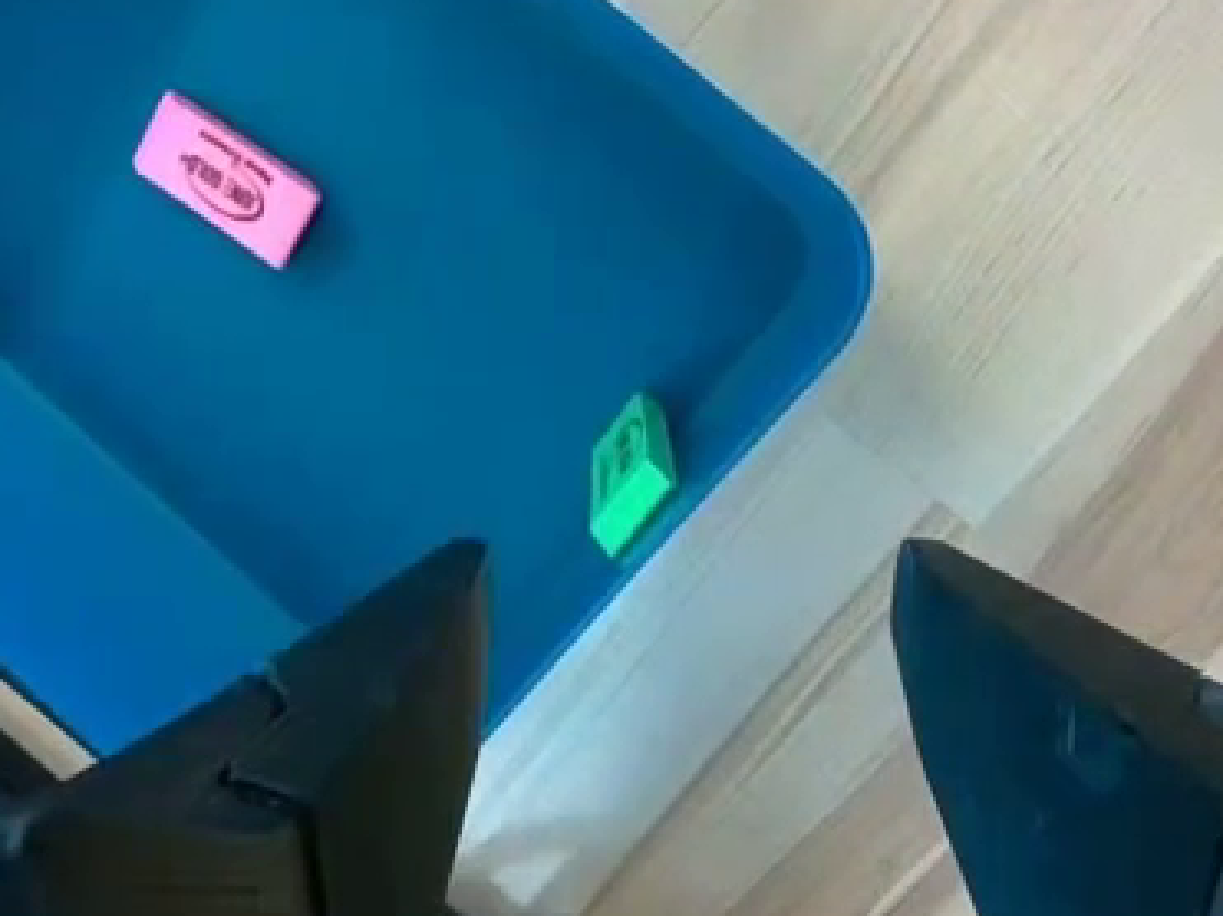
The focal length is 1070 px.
Which one is closer to the lens, the blue bin seen at 377,235 or the green eraser seen at 631,476, in this image? -> The green eraser.
What's the distance between the green eraser seen at 631,476 and the blue bin seen at 377,235? [m] -> 0.095 meters.
what is distance of the pink eraser seen at 229,179 to the camera
[m] -> 0.256 meters.
What's the actual width across the pink eraser seen at 229,179? [m] -> 0.021 meters.
